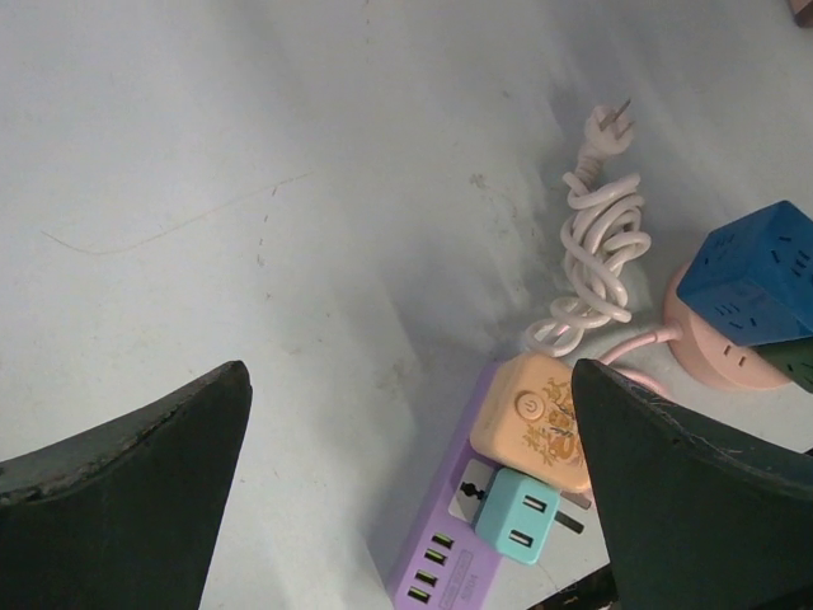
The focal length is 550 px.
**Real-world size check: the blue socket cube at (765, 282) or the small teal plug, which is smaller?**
small teal plug

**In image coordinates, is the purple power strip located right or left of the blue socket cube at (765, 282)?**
left

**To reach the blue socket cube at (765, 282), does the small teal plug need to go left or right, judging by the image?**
right

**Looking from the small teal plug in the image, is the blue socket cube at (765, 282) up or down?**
up

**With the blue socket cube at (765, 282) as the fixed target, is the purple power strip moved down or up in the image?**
up

